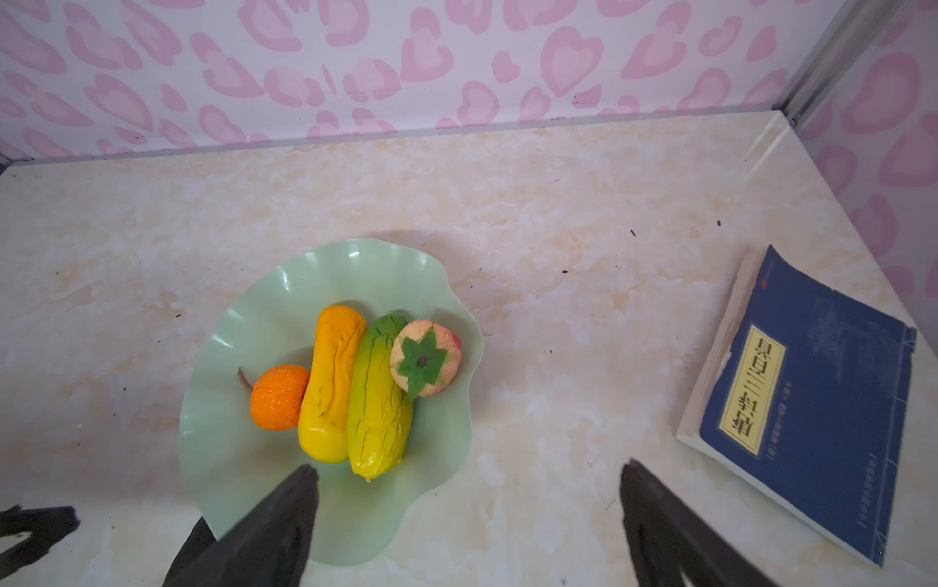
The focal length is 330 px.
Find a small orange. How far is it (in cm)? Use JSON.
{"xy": [278, 392], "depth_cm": 25.0}
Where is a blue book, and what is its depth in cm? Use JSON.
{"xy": [796, 406], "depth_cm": 24.7}
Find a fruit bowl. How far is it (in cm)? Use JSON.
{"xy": [373, 276], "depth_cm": 30.4}
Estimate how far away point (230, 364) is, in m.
0.273
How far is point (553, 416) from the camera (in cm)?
27.6
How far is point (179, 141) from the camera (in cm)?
50.8
